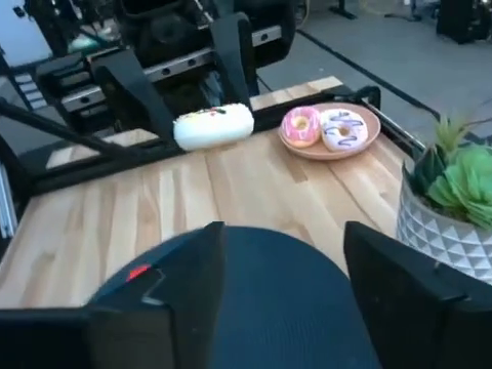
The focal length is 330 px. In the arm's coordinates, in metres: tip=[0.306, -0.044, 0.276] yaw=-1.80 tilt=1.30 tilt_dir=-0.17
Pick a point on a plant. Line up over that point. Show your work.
Plant: at (483, 200)
Spot straight below the gripper: below the picture
Gap right in the picture ≈ 0.162 m
Gap up in the picture ≈ 0.151 m
Picture right, in the arm's axes = (cos(yaw), sin(yaw)) = (cos(-1.80), sin(-1.80)) = (-0.227, -0.974)
Picture up, in the arm's axes = (-sin(yaw), cos(yaw)) = (0.974, -0.227)
Move = gap right * picture right + gap up * picture up = 0.162 * (-0.227, -0.974) + 0.151 * (0.974, -0.227) = (0.110, -0.192) m
Goal = tip + move = (0.306, -0.044) + (0.110, -0.192) = (0.416, -0.236) m
Distance to move = sqrt(0.110^2 + (-0.192)^2) = 0.221 m
Lined up before moving (within 0.02 m)? 0.221 >= 0.02, so no
